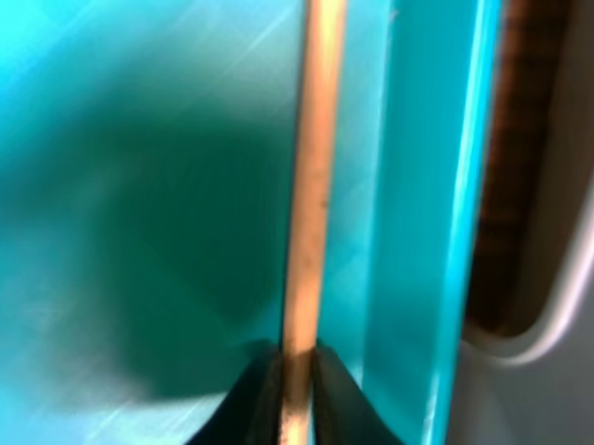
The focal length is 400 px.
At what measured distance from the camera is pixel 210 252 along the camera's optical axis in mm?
87

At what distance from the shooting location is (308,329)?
8.8cm

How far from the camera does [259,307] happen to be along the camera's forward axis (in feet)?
0.299

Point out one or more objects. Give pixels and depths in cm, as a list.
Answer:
- thin wooden chopstick (311, 186): 8.1 cm

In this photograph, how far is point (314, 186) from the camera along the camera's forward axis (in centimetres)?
8.1

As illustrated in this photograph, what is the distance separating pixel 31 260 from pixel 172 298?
29 mm

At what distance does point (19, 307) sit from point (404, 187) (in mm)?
85

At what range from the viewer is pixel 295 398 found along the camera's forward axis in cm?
9.0

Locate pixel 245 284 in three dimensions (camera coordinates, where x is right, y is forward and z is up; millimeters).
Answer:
(-11, 90, -14)

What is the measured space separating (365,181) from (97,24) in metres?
0.061

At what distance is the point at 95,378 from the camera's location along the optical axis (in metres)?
0.089

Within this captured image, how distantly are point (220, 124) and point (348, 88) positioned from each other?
0.089 feet

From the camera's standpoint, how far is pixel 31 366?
0.086 m

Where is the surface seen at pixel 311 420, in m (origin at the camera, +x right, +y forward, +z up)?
(0.003, 0.092, -0.046)

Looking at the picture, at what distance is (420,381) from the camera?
89 mm
